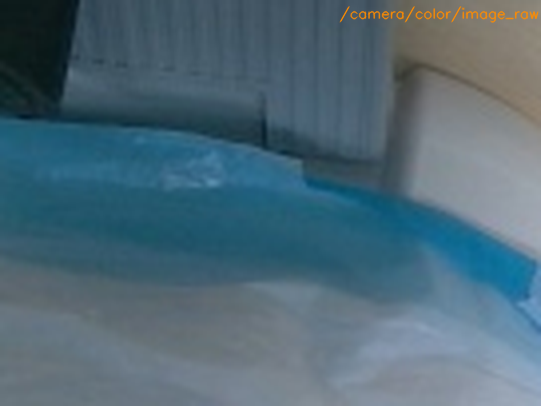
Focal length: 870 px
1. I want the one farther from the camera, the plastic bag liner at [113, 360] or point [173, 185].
Point [173, 185]
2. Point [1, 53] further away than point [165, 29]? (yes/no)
No
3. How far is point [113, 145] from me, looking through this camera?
4 inches
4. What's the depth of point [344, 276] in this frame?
4 inches
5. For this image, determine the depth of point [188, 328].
3 inches
